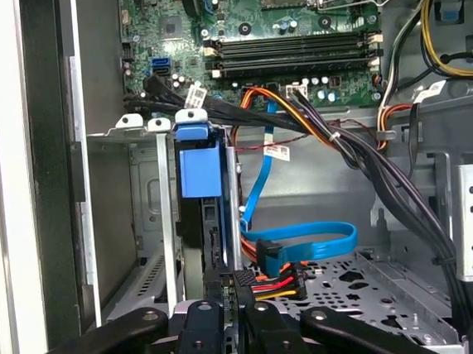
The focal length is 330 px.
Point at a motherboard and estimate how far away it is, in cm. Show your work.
Position in the image: (227, 25)
Opposite edges: (121, 31), (378, 31)
Size in the image = 378 - 121 = 257 px
Real size ≈ 24.3 cm
Distance from the camera = focal length · real size / size in the image = 330 · 24.3 / 257 = 31.2 cm
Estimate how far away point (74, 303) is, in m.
0.169
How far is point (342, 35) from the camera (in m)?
0.303
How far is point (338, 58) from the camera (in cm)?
30.1
